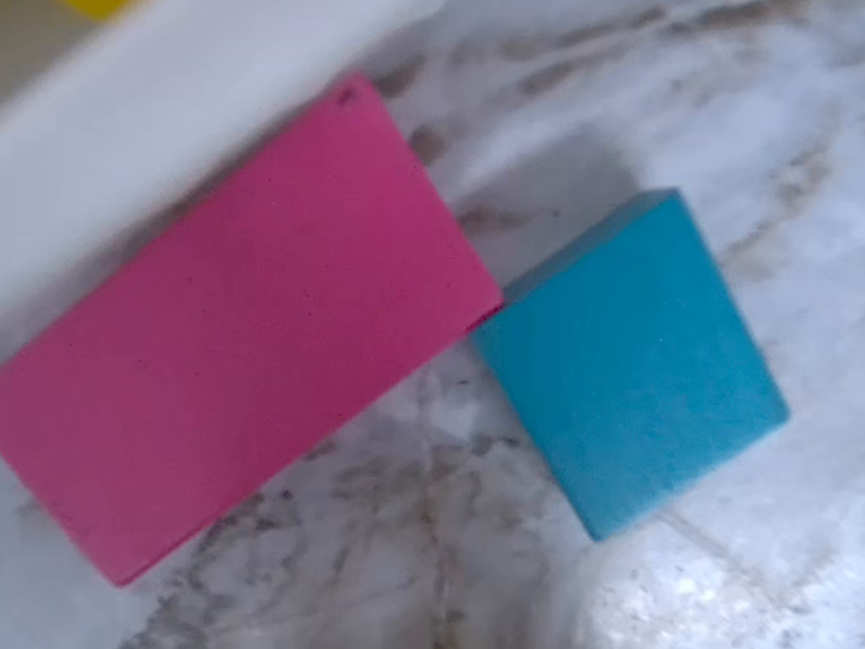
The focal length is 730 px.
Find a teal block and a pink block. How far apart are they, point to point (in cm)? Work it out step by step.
Teal block: pixel (620, 351), depth: about 8.5 cm
Pink block: pixel (316, 278), depth: about 8.2 cm
Offset across the image: about 3.5 cm
Depth offset = 8.5 - 8.2 = 0.3 cm
Distance = sqrt(offset across the image^2 + depth offset^2) = sqrt(3.5^2 + 0.3^2) = 3.5 cm
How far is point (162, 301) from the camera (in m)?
0.08
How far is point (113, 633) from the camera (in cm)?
10.8
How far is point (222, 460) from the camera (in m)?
0.09
